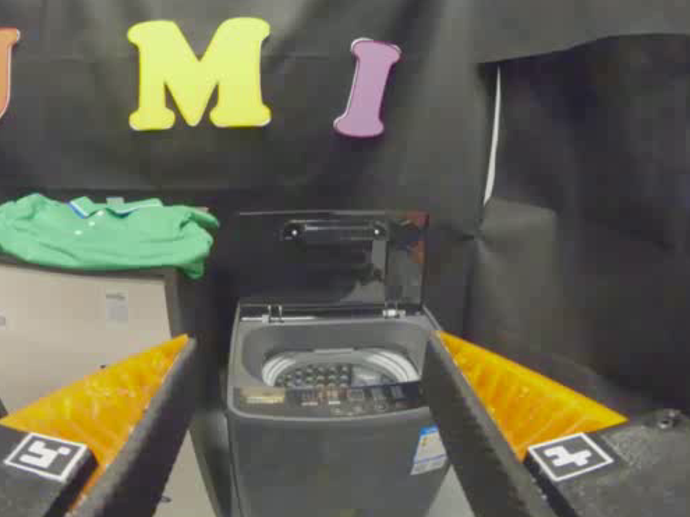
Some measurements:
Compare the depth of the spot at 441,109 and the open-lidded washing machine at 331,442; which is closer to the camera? The open-lidded washing machine at 331,442
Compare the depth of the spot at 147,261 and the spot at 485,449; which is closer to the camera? The spot at 485,449
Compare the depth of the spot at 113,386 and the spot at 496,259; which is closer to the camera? The spot at 113,386
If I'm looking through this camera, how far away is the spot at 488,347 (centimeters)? About 119 centimetres
